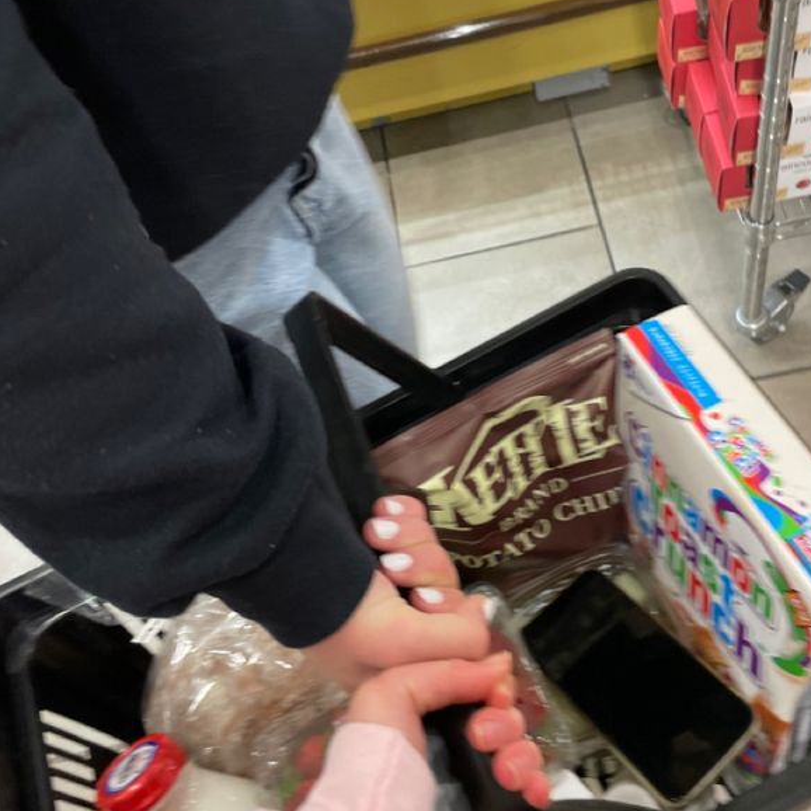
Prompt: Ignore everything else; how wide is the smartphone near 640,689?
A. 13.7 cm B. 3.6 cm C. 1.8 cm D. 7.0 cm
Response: D

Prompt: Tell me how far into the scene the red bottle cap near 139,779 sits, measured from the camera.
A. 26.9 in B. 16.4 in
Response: A

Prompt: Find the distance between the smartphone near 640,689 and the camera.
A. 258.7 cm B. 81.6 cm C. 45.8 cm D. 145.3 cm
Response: B

